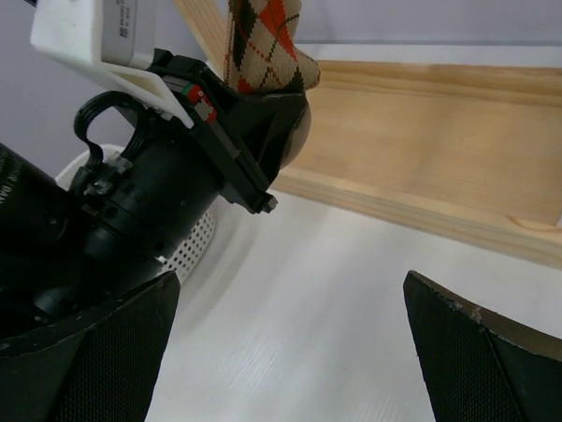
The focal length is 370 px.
Operator: Tell me the along-axis distance from the gripper's tips to the fabric at (265,63).
Robot: 0.150 m
Operator: how far left or right do the fingers have to go to be in line with the fabric at (265,63)
Robot: left: 0.018 m
Operator: Give the horizontal offset in the image from the fingertips to the white basket at (190,252).
Robot: left: 0.147 m
